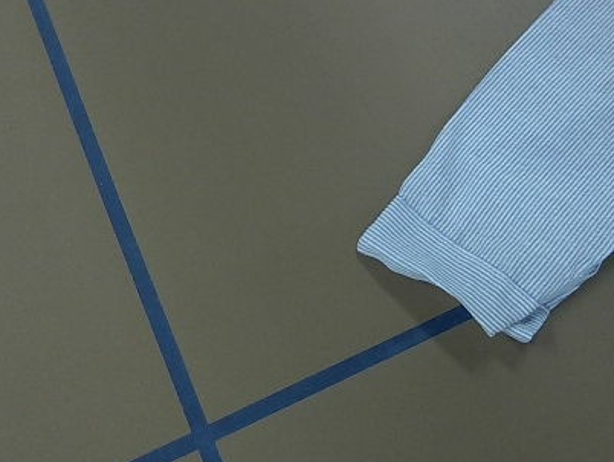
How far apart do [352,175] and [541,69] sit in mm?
141

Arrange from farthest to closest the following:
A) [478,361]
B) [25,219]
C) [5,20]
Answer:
[5,20] > [25,219] > [478,361]

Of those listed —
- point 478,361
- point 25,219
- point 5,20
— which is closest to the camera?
point 478,361

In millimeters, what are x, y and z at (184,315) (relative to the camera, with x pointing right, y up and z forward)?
(-72, -50, 428)

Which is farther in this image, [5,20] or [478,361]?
[5,20]

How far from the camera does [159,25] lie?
47.1cm

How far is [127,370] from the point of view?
423 mm

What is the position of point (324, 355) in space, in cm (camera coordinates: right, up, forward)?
(1.1, -7.3, 41.8)

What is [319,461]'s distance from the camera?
40.5 centimetres

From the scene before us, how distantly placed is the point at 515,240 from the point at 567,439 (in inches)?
4.57

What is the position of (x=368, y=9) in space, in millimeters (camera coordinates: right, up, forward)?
(41, 147, 465)

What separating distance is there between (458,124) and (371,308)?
127mm

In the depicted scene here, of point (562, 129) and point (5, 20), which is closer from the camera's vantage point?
point (562, 129)

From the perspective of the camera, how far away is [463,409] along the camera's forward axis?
0.406m

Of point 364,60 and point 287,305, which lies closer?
point 287,305

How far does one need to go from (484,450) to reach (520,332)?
6.9cm

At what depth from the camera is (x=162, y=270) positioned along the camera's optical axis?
435 mm

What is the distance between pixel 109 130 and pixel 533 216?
269 millimetres

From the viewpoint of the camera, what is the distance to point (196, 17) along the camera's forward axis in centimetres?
47.0

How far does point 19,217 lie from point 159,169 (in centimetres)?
8.9

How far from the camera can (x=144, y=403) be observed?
1.373 feet

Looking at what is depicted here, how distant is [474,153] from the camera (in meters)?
0.436

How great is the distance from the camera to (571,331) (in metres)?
0.412
